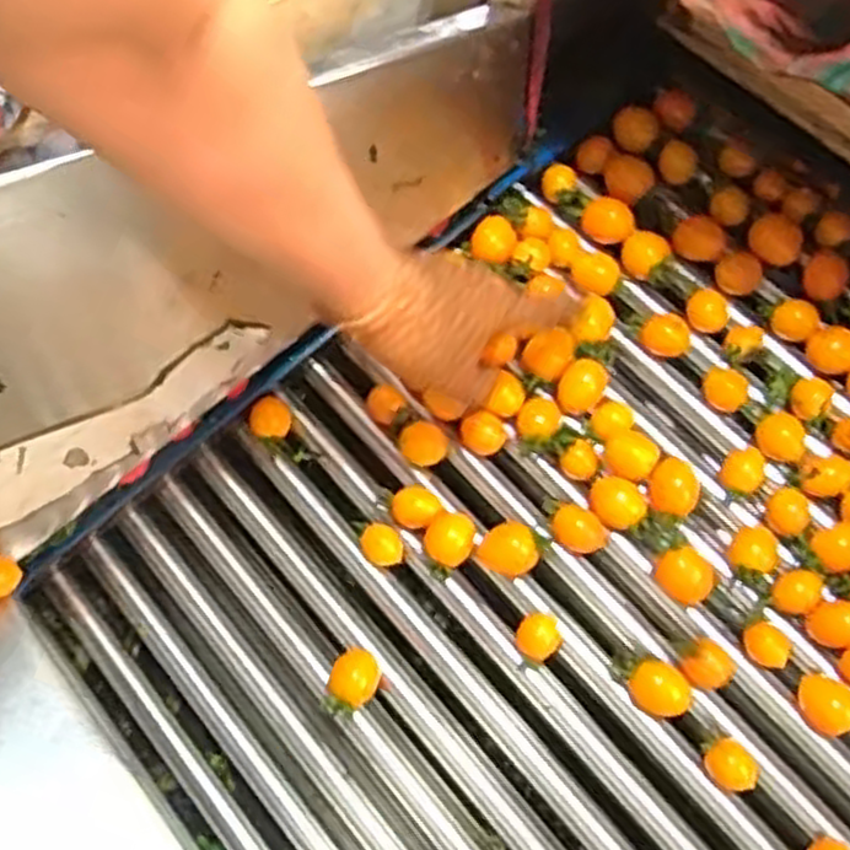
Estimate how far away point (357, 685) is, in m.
0.538
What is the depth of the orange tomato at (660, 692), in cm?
51.5
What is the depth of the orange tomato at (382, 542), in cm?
57.5
